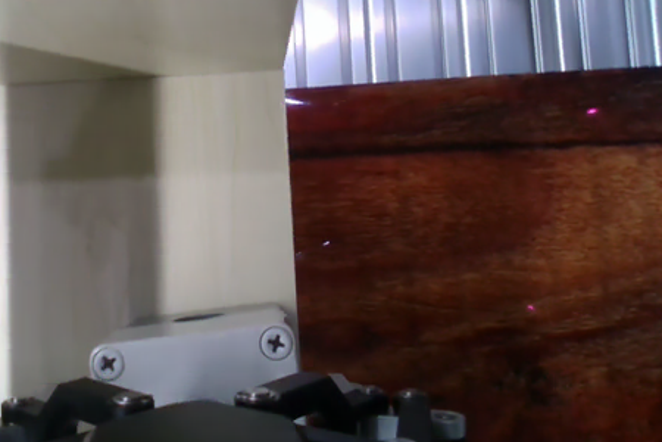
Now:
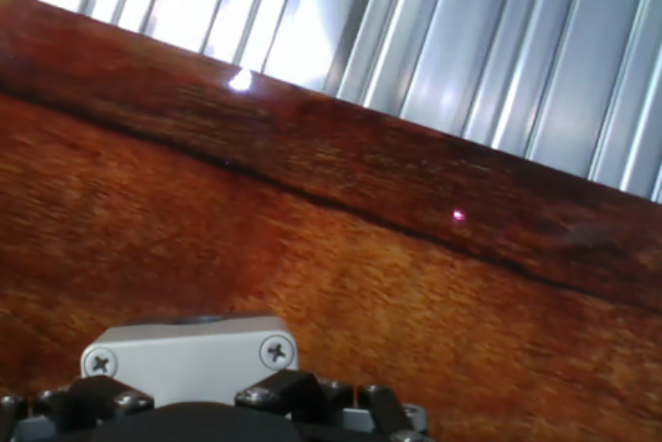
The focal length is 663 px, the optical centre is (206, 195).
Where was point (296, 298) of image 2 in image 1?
[572, 215]
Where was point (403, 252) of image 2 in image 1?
[630, 157]
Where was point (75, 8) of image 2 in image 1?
[341, 82]
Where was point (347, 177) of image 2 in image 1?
[572, 122]
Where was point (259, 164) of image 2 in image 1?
[510, 136]
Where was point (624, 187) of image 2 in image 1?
out of view
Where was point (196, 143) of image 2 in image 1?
[461, 139]
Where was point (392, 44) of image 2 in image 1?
[563, 23]
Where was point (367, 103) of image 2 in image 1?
[563, 68]
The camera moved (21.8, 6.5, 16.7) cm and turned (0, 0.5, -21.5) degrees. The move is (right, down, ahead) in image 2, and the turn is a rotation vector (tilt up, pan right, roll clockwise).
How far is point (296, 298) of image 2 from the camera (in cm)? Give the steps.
Same point in image 1: (572, 215)
Lens distortion: small
With the camera's turn undone = (572, 215) rotated by (0, -0.5, 21.5) degrees = (532, 346)
Disparity in x = 532 - 296 = 236 px
Pixels from centre = 532 - 206 = 326 px
Depth = (focal length * move right - pixels from centre * move ahead) / disparity = (663 * 21.8 - 326 * 16.7) / 236 = (14453.4 - 5444.2) / 236 = 9009.2 / 236 = 38.2 cm
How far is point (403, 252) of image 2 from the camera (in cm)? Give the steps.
Same point in image 1: (630, 157)
Lens distortion: small
With the camera's turn undone = (630, 157) rotated by (0, -0.5, 21.5) degrees = (607, 313)
Disparity in x = 607 - 403 = 204 px
Pixels from centre = 607 - 206 = 401 px
Depth = (focal length * move right - pixels from centre * move ahead) / disparity = (663 * 21.8 - 401 * 16.7) / 204 = (14453.4 - 6696.7) / 204 = 7756.7 / 204 = 38.0 cm
